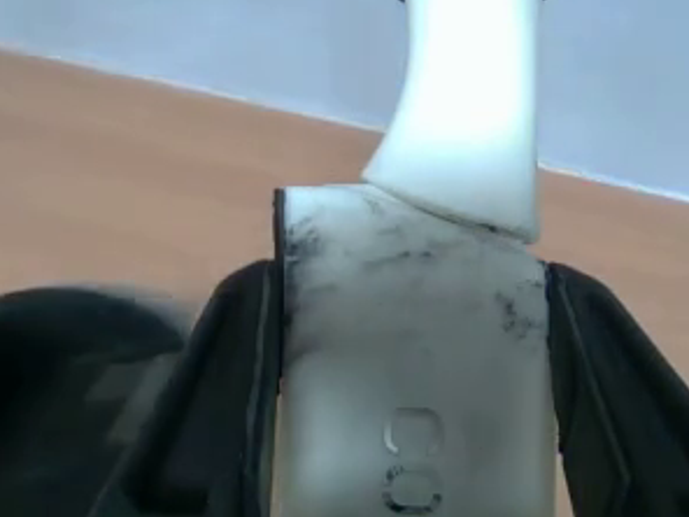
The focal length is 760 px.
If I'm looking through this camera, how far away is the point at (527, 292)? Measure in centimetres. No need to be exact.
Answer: 13
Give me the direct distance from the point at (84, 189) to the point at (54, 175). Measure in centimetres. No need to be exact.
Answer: 4
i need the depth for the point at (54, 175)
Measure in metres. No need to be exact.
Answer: 0.74
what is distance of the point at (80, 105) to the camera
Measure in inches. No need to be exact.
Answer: 31
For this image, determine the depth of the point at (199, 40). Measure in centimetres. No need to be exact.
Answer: 75
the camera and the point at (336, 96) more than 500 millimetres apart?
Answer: Yes.
